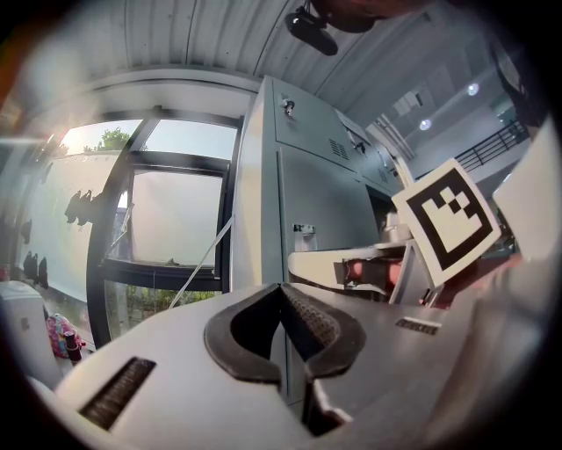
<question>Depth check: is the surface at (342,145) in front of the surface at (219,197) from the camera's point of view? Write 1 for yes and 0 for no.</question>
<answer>1</answer>
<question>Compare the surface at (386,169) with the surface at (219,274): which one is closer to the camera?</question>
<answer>the surface at (386,169)</answer>
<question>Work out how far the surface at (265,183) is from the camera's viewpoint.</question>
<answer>20.3 cm</answer>
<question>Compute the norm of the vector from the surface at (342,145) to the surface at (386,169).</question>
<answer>37.0 cm</answer>
